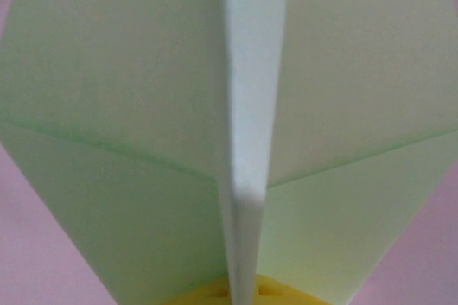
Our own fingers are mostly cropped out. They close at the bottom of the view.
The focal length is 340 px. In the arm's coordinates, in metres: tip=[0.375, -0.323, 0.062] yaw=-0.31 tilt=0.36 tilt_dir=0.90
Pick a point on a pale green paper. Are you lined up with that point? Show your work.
Pale green paper: pixel (134, 132)
Spot straight below the gripper: (229, 243)
Offset right in the picture ≈ -0.032 m
Offset up in the picture ≈ 0.044 m
Picture right, in the arm's axes = (cos(yaw), sin(yaw)) = (cos(-0.31), sin(-0.31)) = (0.952, -0.305)
Picture up, in the arm's axes = (-sin(yaw), cos(yaw)) = (0.305, 0.952)
Move = offset right × picture right + offset up × picture up = -0.032 × (0.952, -0.305) + 0.044 × (0.305, 0.952) = (-0.017, 0.052) m
Goal = tip + move = (0.375, -0.323) + (-0.017, 0.052) = (0.358, -0.271) m
Distance to move = √((-0.017)² + 0.052²) = 0.055 m
Lined up (within 0.02 m)? 0.055 ≥ 0.02, so no
